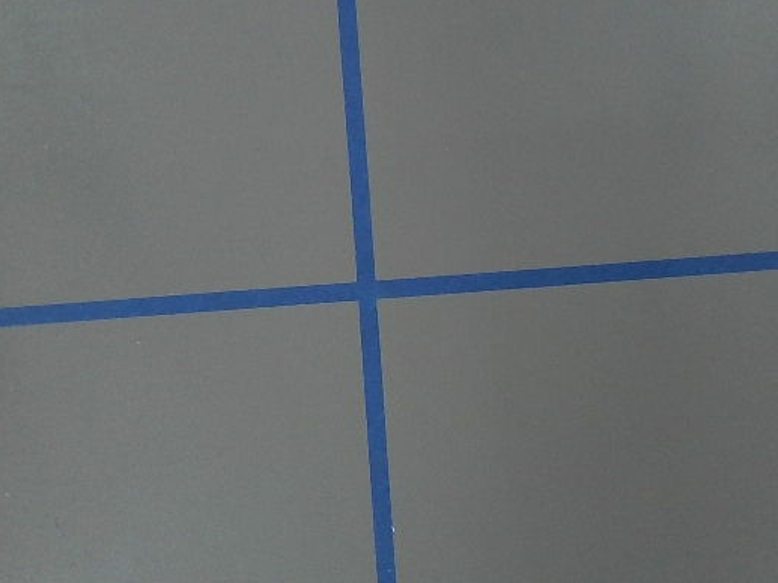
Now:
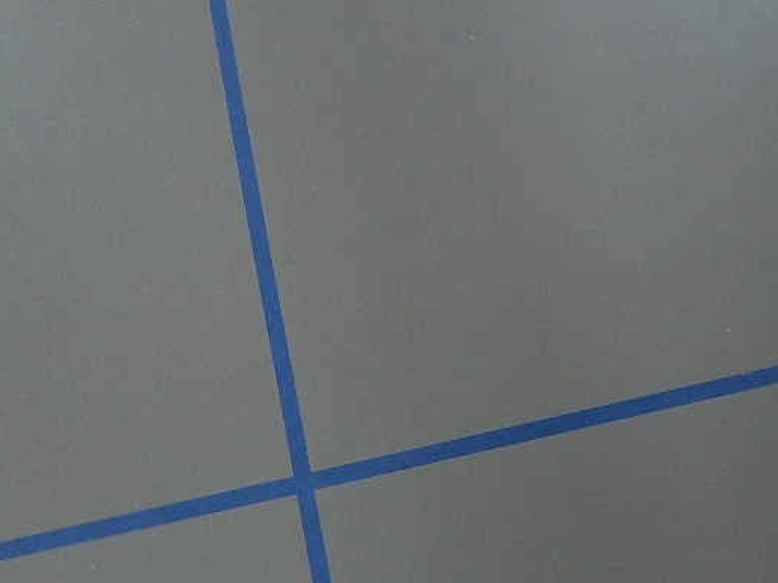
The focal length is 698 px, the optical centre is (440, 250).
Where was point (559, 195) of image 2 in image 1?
[682, 25]
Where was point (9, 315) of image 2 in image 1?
[71, 69]
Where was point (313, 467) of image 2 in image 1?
[379, 277]
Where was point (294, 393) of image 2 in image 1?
[367, 197]
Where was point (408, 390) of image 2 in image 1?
[488, 212]
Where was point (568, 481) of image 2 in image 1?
[642, 329]
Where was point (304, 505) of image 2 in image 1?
[365, 312]
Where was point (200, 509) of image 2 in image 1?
[256, 301]
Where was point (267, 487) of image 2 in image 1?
[328, 288]
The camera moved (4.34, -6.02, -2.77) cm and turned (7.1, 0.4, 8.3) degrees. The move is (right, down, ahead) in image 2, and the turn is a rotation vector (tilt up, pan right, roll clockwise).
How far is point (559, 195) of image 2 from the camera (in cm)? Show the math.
Same point in image 1: (682, 25)
Lens distortion: small
Corrected for the turn = (682, 25) rotated by (-7.1, -0.4, -8.3) degrees = (641, 87)
Disparity in y = 87 - 195 = -108 px
Pixels from centre = 87 - 250 = -163 px
Depth = (focal length · move down - pixels from centre · move ahead) / disparity = (698 · (-6.02) - (-163) · (-2.77)) / (-108) = (-4201.96 - 451.51) / (-108) = -4653.47 / (-108) = 43.1 cm
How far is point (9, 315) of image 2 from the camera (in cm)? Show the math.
Same point in image 1: (71, 69)
Lens distortion: small
Corrected for the turn = (71, 69) rotated by (-7.1, -0.4, -8.3) degrees = (56, 212)
Disparity in y = 212 - 315 = -103 px
Pixels from centre = 212 - 250 = -38 px
Depth = (focal length · move down - pixels from centre · move ahead) / disparity = (698 · (-6.02) - (-38) · (-2.77)) / (-103) = (-4201.96 - 105.26) / (-103) = -4307.22 / (-103) = 41.8 cm
